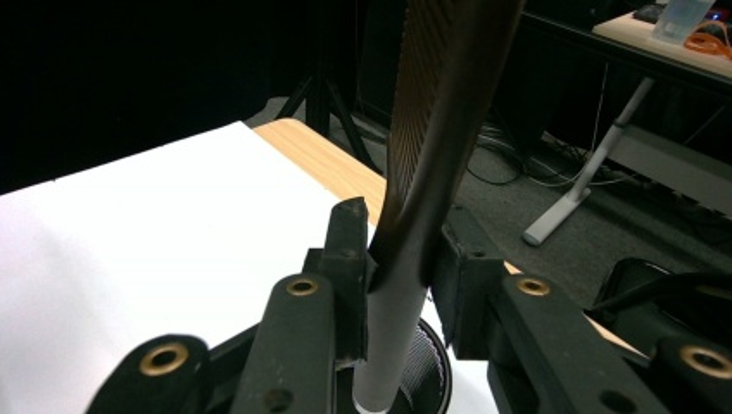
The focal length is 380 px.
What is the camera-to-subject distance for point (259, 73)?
1276 millimetres

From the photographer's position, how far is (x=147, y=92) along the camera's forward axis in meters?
0.97

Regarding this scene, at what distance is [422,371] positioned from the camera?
0.26 meters

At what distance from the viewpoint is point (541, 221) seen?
1399 millimetres

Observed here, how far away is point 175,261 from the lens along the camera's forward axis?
372 millimetres

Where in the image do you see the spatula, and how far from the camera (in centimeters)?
(441, 111), 6.3 centimeters

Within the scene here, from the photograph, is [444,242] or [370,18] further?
[370,18]

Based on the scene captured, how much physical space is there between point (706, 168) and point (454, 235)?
153.7 centimetres

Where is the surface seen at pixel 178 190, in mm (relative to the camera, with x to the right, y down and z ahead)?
(-223, -19, 447)

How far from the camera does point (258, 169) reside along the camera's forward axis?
49.3 cm

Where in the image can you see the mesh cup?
(427,366)

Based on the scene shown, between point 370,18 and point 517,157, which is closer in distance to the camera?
point 370,18

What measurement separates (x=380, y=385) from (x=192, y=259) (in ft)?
0.98

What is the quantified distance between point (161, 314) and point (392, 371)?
27.8 cm

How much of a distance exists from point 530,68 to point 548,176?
0.50 meters

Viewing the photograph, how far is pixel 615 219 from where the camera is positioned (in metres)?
1.51

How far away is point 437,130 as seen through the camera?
0.214 feet

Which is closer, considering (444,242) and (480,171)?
(444,242)

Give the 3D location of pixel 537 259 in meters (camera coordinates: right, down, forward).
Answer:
(0.603, 0.187, 1.309)
